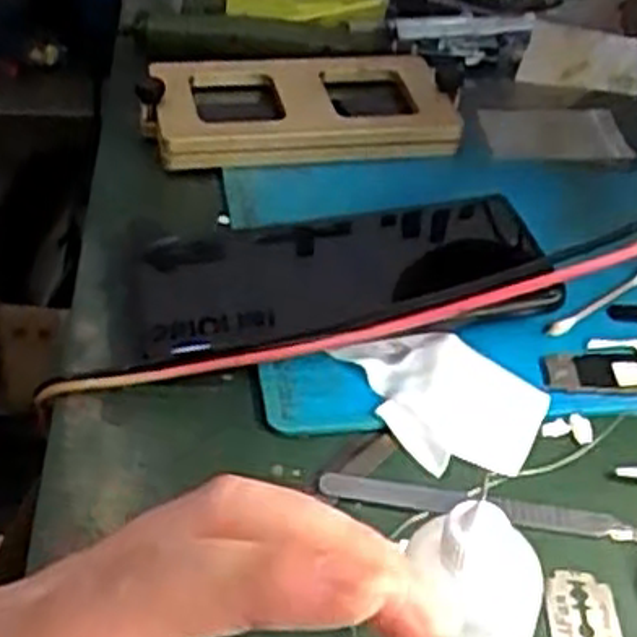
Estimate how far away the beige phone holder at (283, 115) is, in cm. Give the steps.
Edges: (142, 121), (456, 107)
Actual size ~ 16.4 cm
Size in pixels = sqrt((456 - 142)**2 + (121 - 107)**2) = 314 px
Focal length ~ 1010 px
Depth = focal length * actual size / size in pixels = 1010 * 16.4 / 314 = 52.8 cm
